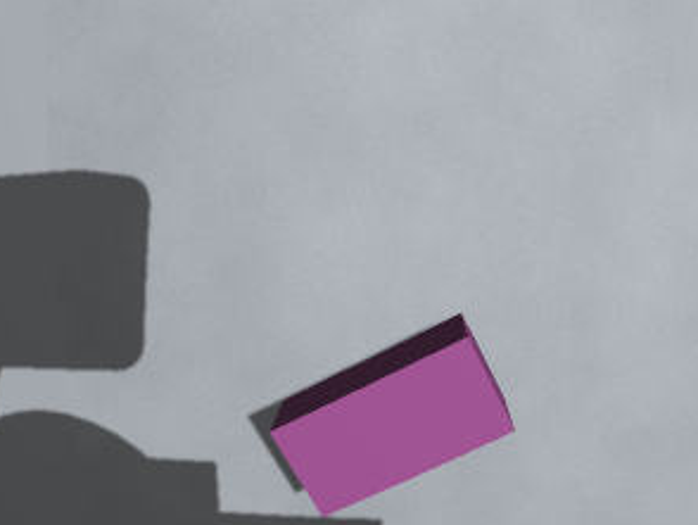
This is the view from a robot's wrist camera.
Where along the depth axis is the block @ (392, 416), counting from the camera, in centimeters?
Looks like 12.5 cm.
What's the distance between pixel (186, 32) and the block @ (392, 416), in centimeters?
~7.8 cm
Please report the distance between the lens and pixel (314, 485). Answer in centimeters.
The camera is 12.9 cm from pixel (314, 485).
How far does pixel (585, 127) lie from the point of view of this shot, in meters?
It's 0.128 m away.
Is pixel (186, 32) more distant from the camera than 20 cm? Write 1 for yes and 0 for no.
0
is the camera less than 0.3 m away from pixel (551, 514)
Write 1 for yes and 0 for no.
1
